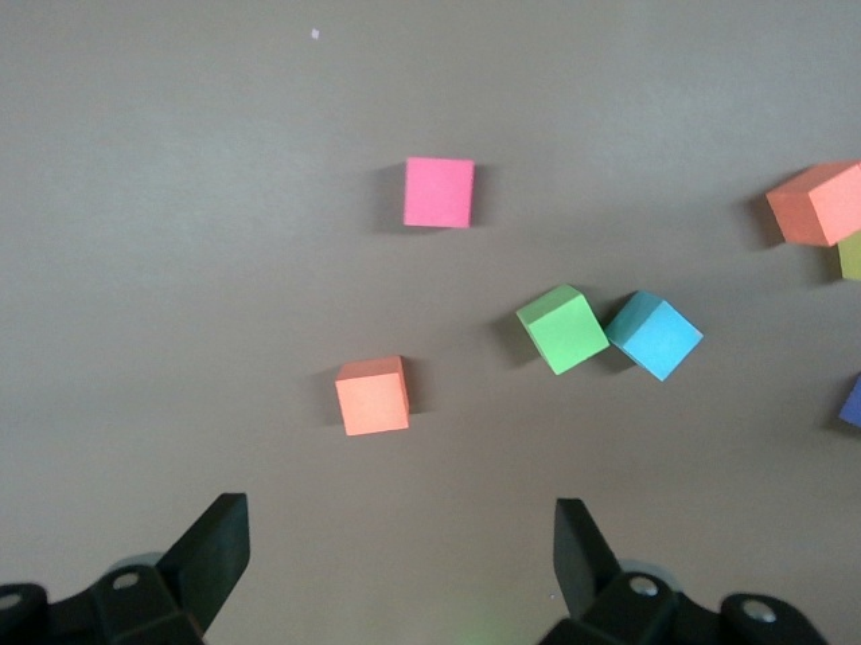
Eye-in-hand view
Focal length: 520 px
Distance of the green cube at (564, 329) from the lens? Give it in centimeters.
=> Its depth is about 50.8 centimeters.
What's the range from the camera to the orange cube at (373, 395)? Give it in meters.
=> The camera is 0.512 meters from the orange cube at (373, 395).
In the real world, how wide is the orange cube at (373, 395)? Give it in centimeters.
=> roughly 6.7 centimeters
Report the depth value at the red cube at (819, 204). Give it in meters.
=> I'd estimate 0.488 meters.
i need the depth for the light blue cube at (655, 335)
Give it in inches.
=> Depth: 20.2 inches.
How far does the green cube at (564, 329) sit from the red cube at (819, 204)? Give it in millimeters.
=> About 267 millimeters, straight-line.
